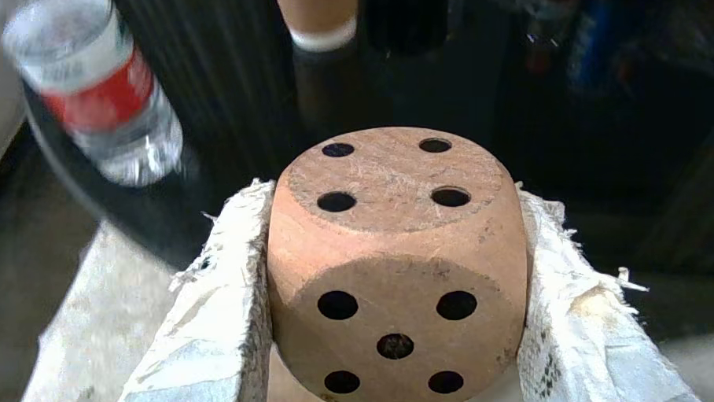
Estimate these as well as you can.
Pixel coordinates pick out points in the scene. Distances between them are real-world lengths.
As the crow flies, the spot at (x=695, y=319) to the spot at (x=167, y=119) is 354 mm.
The spot at (x=695, y=319) sits 276 mm from the camera.
The spot at (x=464, y=22) is at a depth of 434 mm.
In the depth comparison of the spot at (x=647, y=300) and the spot at (x=145, y=269), the closer one is the spot at (x=647, y=300).
The estimated distance from the spot at (x=477, y=82) to the spot at (x=647, y=300) is 196 mm.
The direct distance between the spot at (x=464, y=22) and the spot at (x=145, y=269) works out to 645 mm.
The estimated depth of the spot at (x=167, y=119) from the camera is 359 mm.
Comparing how far the spot at (x=477, y=82) and the spot at (x=59, y=255) are from the camera, the nearer is the spot at (x=477, y=82).
